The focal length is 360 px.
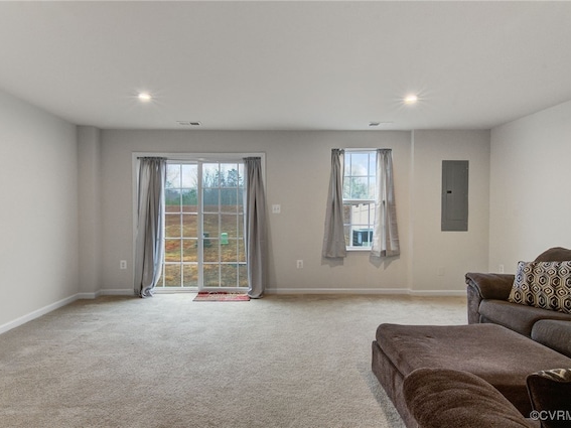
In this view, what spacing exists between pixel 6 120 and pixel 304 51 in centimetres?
323

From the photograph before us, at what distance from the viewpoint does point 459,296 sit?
5431mm

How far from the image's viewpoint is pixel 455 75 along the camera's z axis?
3294 millimetres

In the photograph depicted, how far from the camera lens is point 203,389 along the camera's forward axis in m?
2.55

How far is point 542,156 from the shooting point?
4.50 metres

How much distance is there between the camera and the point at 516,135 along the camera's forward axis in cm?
496

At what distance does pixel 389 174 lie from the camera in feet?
18.1

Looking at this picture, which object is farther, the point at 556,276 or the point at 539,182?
the point at 539,182

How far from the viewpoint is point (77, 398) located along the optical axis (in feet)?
7.83

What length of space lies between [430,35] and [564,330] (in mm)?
2245

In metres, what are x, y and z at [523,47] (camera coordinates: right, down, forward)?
(1.77, -1.24, 2.78)

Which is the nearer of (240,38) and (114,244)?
(240,38)

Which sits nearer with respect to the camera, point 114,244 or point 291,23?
point 291,23

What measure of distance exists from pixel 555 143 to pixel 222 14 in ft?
13.4

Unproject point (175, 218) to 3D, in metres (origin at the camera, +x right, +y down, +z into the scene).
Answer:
(-1.71, 0.06, 5.54)

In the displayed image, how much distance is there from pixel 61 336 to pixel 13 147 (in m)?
2.10

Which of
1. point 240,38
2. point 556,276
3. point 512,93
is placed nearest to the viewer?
point 240,38

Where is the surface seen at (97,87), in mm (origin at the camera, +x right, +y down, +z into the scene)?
(-1856, -1249, 3483)

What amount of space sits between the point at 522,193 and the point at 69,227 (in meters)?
6.12

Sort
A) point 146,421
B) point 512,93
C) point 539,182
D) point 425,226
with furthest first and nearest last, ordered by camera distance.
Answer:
point 425,226, point 539,182, point 512,93, point 146,421

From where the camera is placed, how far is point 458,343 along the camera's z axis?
241cm

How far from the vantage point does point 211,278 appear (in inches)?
219

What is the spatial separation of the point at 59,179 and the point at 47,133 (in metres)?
0.62
